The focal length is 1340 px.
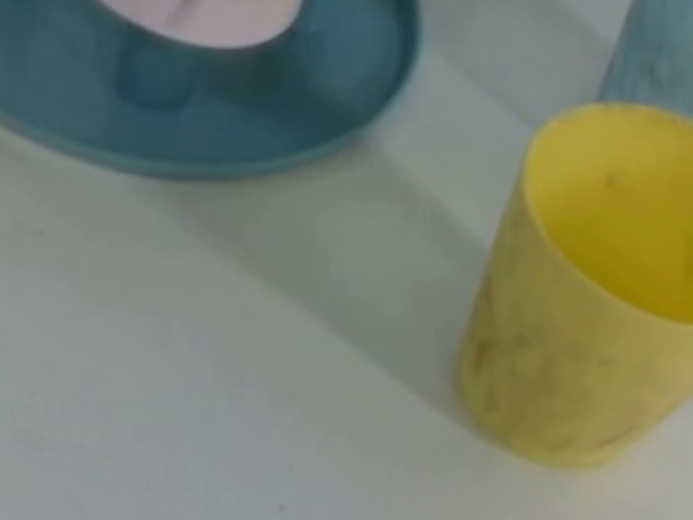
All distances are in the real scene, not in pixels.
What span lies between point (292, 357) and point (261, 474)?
0.042 m

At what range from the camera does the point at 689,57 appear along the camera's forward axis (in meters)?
0.420

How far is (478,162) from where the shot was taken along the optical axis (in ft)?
1.535

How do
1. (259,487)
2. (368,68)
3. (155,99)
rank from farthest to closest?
(368,68) → (155,99) → (259,487)

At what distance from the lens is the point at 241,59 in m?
0.464

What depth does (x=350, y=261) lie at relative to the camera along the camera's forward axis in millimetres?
422

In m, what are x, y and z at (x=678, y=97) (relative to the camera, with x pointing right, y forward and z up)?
(0.105, 0.432, 0.051)

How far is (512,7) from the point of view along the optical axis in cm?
53.1

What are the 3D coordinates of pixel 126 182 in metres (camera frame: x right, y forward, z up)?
(-0.068, 0.419, 0.024)

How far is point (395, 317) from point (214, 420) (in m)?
0.072

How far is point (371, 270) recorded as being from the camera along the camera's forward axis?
0.421 metres

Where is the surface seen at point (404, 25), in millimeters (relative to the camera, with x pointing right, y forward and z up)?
(21, 497, 86)

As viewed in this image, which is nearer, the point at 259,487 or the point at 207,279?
the point at 259,487

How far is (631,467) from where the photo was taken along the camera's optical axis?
1.304 ft

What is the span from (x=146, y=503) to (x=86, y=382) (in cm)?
4.1

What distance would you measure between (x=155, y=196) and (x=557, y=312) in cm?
14.3

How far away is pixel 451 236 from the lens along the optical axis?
441mm

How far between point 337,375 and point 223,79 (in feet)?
0.398

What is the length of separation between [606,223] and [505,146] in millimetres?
91

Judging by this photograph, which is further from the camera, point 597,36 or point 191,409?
point 597,36

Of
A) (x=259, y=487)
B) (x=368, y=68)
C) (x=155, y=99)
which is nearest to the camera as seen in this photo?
(x=259, y=487)

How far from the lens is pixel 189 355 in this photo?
0.382 meters

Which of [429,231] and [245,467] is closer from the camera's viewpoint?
[245,467]
